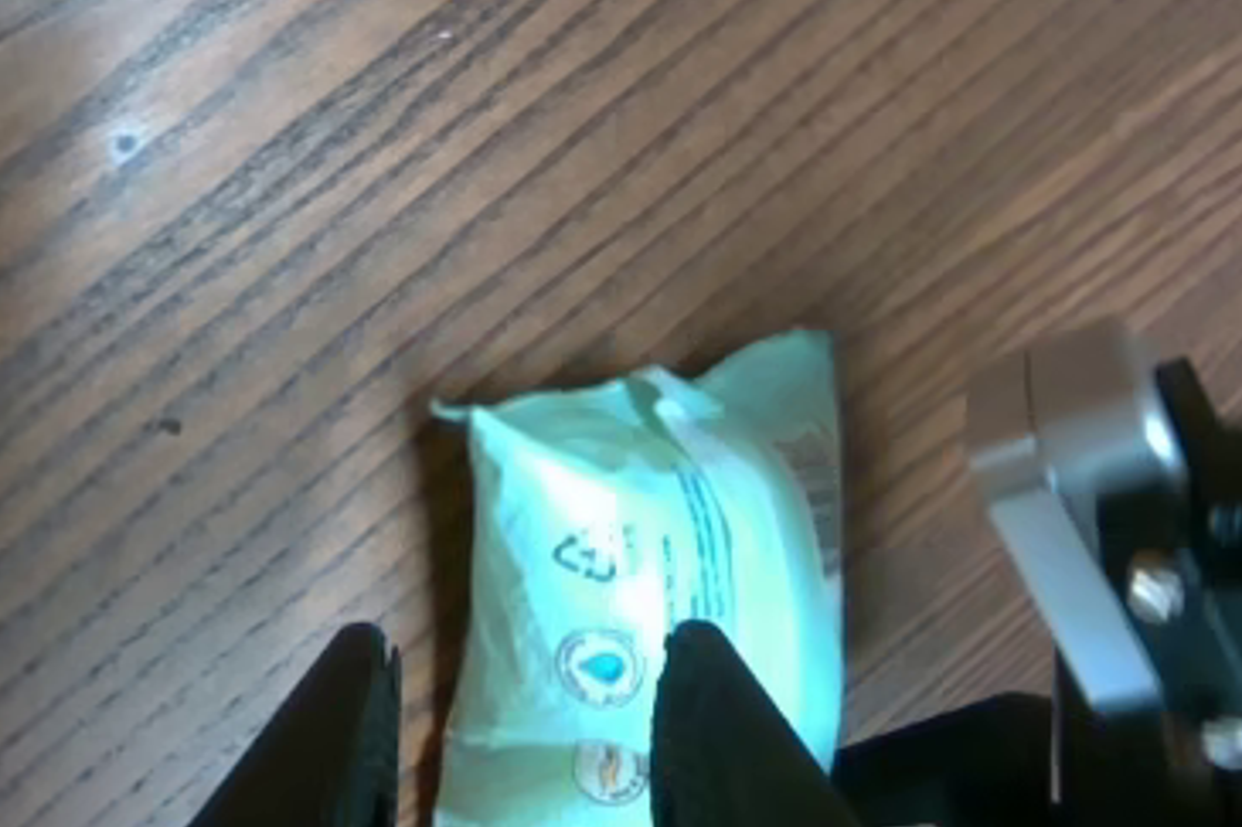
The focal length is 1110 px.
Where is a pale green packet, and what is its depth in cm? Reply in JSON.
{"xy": [655, 474], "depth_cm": 17.2}
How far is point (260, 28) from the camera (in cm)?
16.5
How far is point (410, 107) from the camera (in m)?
0.177
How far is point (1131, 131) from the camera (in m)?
0.251
